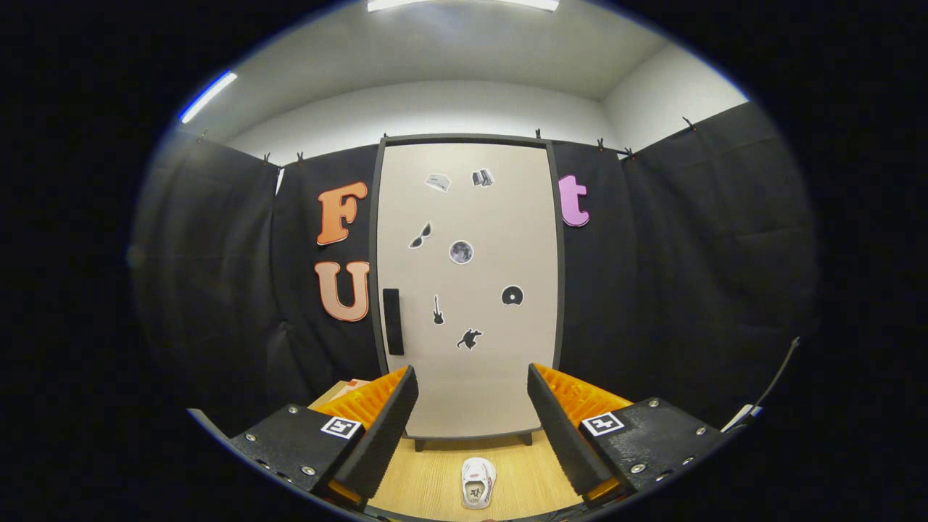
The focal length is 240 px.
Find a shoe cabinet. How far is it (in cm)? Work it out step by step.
Location: (467, 290)
Endpoints: (375, 288), (562, 285)
Span in pixels = √((562 - 375)² + (288 - 285)²) = 187 px
True span ≈ 34.2 cm
Distance = focal length · true span / span in pixels = 240 · 34.2 / 187 = 43.9 cm
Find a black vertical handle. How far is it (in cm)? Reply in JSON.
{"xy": [392, 321], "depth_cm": 39.3}
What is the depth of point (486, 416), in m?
0.426
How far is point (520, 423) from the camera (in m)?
0.430
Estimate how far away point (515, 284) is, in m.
0.421
